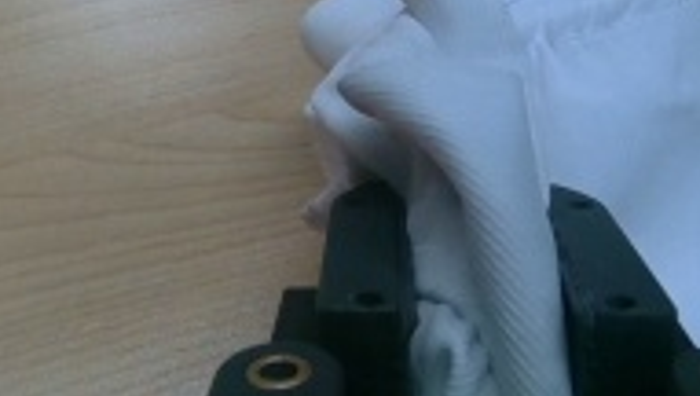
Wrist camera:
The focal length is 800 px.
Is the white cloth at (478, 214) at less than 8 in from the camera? yes
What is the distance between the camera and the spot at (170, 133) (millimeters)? approximately 193 mm
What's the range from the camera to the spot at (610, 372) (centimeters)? approximately 7.6 cm
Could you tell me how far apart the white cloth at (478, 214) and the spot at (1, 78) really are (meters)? approximately 0.151 m
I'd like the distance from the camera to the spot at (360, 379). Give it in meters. approximately 0.078 m
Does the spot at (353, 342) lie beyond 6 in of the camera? no
